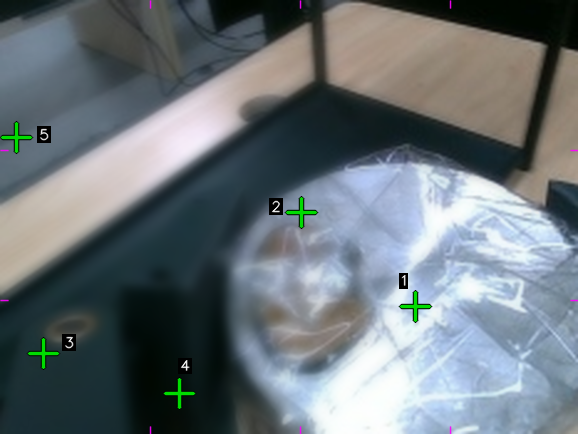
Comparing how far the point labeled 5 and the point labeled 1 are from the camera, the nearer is the point labeled 1.
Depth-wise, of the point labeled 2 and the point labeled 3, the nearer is the point labeled 3.
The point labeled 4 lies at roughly 7.4 centimetres from the camera.
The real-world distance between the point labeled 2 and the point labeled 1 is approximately 2.5 centimetres.
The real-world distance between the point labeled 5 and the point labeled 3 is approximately 189.5 centimetres.
